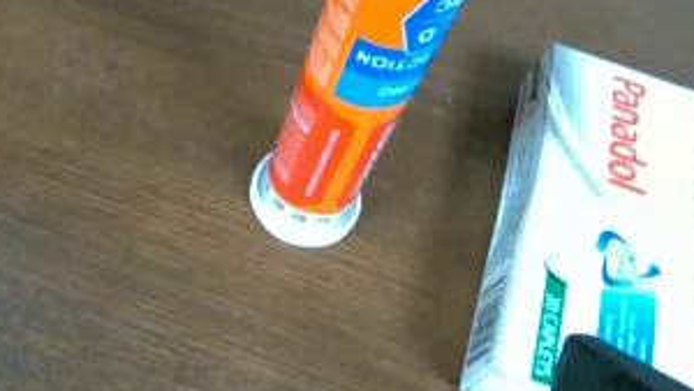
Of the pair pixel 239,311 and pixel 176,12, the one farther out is pixel 176,12.
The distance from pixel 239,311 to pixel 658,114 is 15 cm.
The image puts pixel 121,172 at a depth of 23 cm.
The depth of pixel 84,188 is 22 cm.
